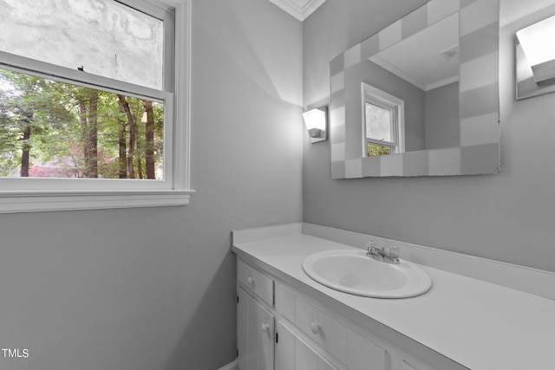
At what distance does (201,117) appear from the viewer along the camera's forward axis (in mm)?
1424

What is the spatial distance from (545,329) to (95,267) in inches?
66.7

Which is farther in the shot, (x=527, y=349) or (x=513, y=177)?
(x=513, y=177)

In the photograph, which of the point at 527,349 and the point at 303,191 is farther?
the point at 303,191

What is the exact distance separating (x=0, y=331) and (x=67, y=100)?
1012 mm

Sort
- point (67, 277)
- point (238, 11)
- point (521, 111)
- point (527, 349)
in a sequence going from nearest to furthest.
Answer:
point (527, 349) < point (521, 111) < point (67, 277) < point (238, 11)

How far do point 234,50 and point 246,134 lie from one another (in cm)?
55

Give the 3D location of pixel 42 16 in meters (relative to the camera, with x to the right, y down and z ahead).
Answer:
(-1.06, -0.76, 1.07)

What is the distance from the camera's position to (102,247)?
45.3 inches

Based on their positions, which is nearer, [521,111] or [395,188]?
[521,111]

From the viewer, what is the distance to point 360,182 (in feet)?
4.82

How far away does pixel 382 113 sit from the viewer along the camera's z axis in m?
1.33

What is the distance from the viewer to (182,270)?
4.45 feet

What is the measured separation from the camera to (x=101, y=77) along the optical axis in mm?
1181

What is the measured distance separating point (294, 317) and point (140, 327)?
83 centimetres

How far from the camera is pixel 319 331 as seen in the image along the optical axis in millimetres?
916

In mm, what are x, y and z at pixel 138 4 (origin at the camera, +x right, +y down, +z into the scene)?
(-762, -987, 1294)

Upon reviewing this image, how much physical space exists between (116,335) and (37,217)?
26.6 inches

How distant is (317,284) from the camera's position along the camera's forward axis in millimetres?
941

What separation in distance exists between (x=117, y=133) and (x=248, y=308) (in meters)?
1.21

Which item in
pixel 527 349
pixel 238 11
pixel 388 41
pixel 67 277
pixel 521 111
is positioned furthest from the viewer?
pixel 238 11

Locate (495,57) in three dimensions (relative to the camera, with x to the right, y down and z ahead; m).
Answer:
(0.87, -0.51, 0.95)

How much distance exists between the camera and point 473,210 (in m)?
1.02
